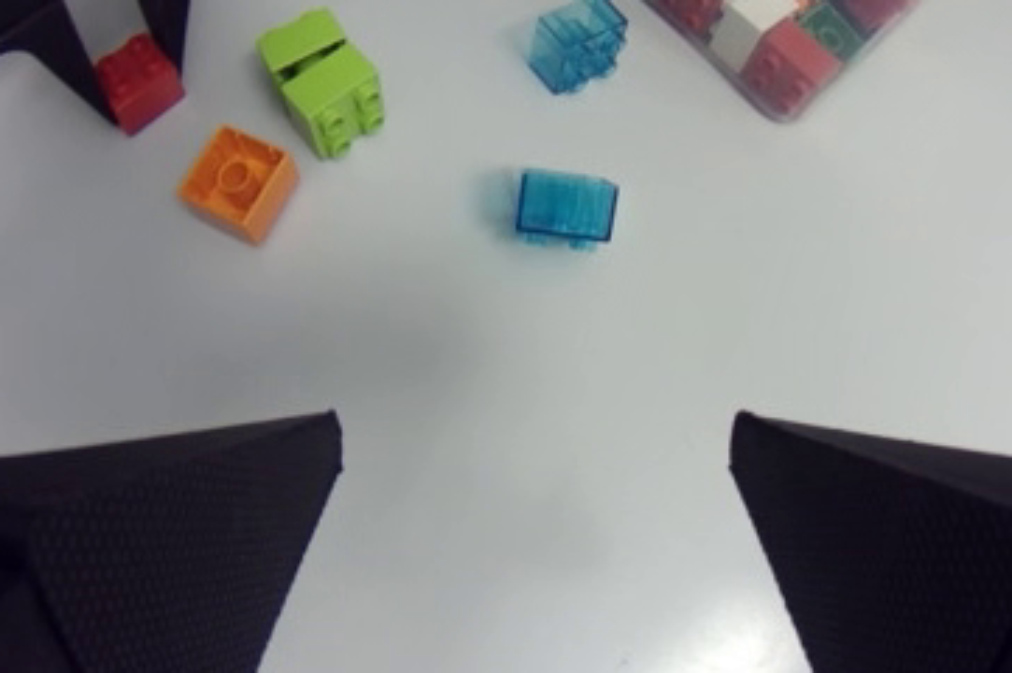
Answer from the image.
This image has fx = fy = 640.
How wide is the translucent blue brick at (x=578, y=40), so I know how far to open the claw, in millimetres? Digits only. 42
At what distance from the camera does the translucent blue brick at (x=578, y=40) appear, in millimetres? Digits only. 231
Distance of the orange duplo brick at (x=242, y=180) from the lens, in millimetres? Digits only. 217
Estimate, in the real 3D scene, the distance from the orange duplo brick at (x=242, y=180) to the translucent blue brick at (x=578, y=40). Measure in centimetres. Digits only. 13.7
